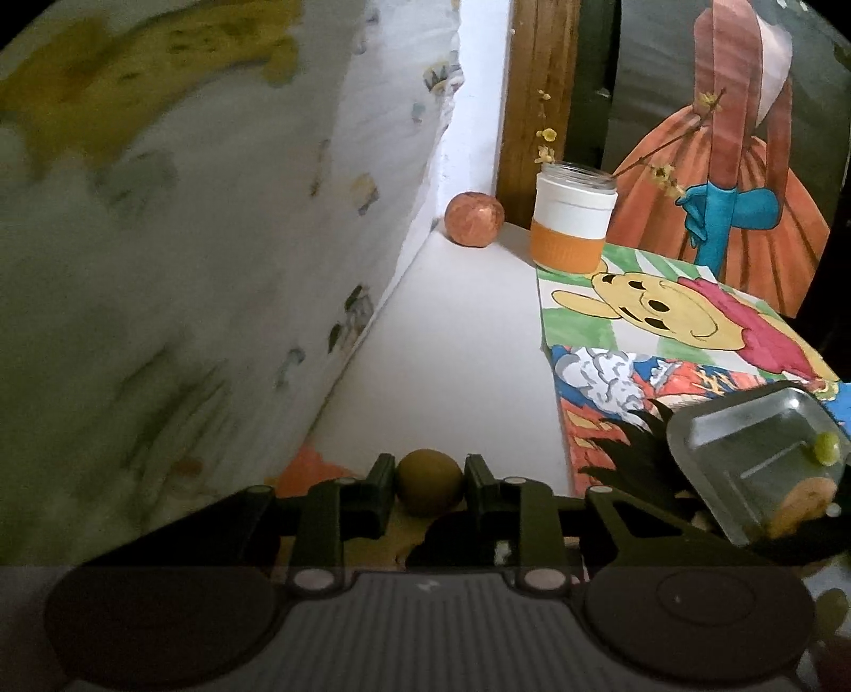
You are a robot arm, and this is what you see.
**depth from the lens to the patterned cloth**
0.058 meters

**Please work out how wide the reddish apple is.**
0.064 meters

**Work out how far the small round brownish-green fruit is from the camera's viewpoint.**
0.140 meters

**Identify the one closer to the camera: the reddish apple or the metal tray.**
the metal tray

